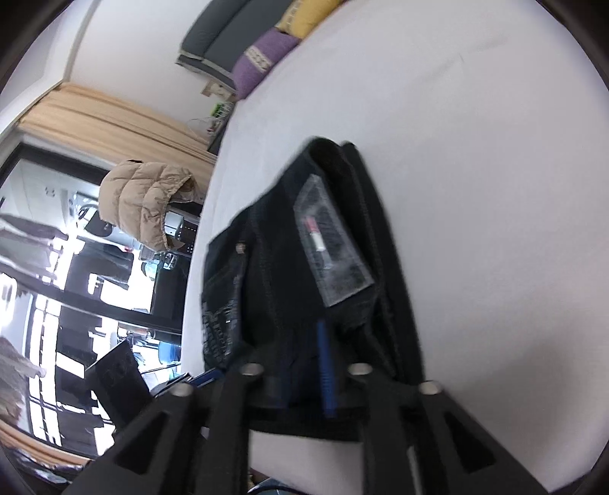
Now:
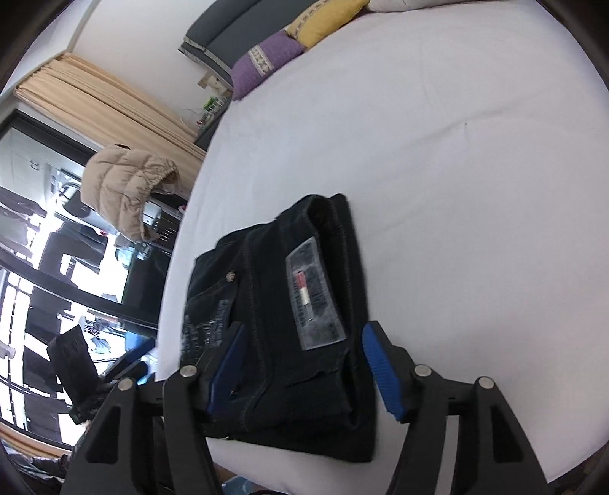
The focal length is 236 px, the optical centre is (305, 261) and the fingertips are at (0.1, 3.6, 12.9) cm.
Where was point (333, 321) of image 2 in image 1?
[355, 262]
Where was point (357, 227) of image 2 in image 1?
[370, 169]
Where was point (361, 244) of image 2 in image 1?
[376, 183]
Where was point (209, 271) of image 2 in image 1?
[220, 251]
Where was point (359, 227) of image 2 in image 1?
[371, 168]
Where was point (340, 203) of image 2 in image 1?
[349, 149]
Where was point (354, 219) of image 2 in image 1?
[366, 163]
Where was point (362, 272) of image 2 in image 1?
[382, 210]
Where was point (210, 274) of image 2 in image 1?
[222, 254]
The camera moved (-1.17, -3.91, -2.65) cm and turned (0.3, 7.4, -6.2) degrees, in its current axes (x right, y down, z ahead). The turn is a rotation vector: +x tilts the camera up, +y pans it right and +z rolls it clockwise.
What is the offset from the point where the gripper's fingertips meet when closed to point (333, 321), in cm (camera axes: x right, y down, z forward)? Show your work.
Same point in image 1: (355, 262)
Lens distortion: small
Corrected for the turn = (355, 262) rotated by (-0.3, -7.4, 6.2) degrees = (323, 267)
Shift in y = 267 - 321 = -54 px
Pixels from centre = 267 - 261 = 6 px
Depth = (focal length * move down - pixels from centre * move ahead) / shift = (236 * (-3.91) - 6 * (-2.65)) / (-54) = (-922.76 - (-15.9)) / (-54) = -906.86 / (-54) = 16.8 cm
Right of the camera: about 2.1 cm
Down from the camera: about 4.4 cm
From the fingertips = (right, down, depth) - fingertips = (2.1, 4.4, 16.8) - (0.1, 3.6, 12.9) = (2.0, 0.8, 3.9) cm
Between the fingers? no
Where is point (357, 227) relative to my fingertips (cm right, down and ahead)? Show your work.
Same point in image 1: (370, 169)
Lens distortion: too large to triangulate
Depth by eye: about 21.9 cm
Right of the camera: about 5.0 cm
Down from the camera: about -3.2 cm
From the fingertips = (right, down, depth) - fingertips = (5.0, -3.2, 21.9) - (0.1, 3.6, 12.9) = (4.9, -6.8, 9.0) cm
Between the fingers? no
